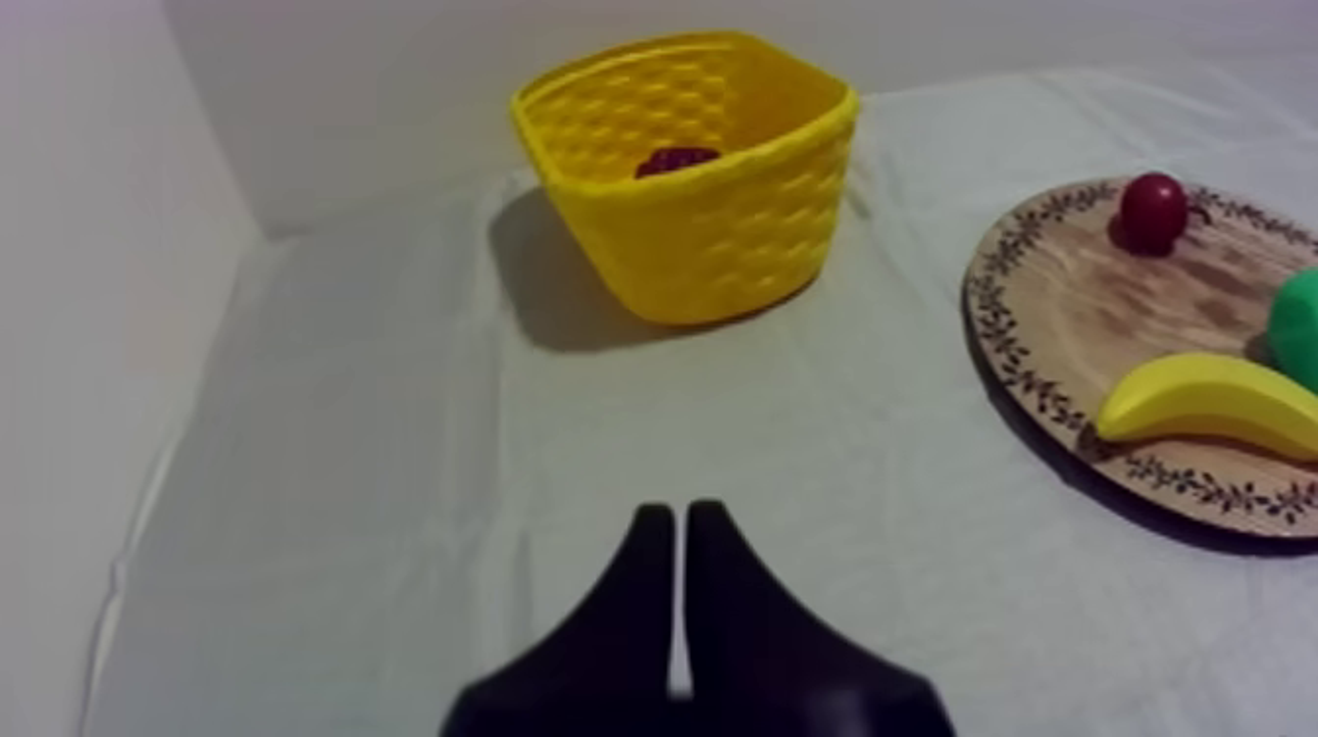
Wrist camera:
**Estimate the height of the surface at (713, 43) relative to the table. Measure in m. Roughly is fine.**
0.10 metres

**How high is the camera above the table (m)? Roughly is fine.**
0.29 metres

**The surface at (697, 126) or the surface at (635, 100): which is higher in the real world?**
The surface at (635, 100)

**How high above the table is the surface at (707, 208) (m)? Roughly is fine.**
0.09 metres

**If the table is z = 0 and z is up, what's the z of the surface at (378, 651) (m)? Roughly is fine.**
0.00 metres

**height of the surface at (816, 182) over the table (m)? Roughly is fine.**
0.08 metres

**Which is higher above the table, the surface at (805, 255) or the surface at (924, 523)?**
The surface at (805, 255)

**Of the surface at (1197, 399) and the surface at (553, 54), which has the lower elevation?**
The surface at (1197, 399)

